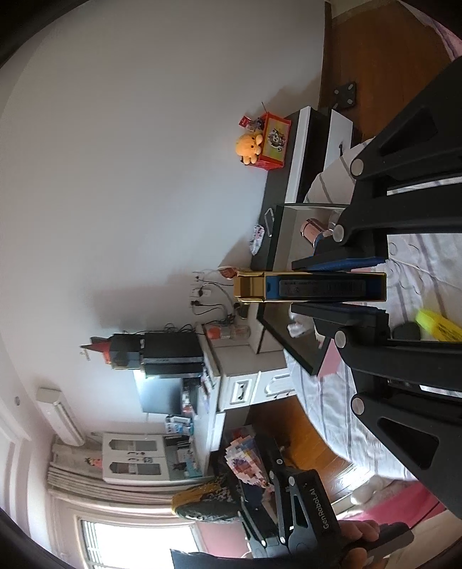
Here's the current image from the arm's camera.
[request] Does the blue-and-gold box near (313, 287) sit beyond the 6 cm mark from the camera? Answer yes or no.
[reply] yes
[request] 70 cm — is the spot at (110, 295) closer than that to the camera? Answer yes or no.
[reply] no
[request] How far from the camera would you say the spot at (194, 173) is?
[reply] The camera is 114.7 cm from the spot at (194, 173).
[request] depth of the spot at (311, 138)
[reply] Somewhere near 93.3 cm.
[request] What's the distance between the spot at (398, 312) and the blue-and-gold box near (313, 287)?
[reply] Around 23.2 cm.
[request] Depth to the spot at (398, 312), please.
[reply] I'd say 24.6 cm.
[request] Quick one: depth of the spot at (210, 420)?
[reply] Maybe 119.5 cm.
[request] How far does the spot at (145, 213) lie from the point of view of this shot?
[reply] It's about 114.4 cm away.
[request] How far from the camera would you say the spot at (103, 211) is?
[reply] Looks like 105.0 cm.
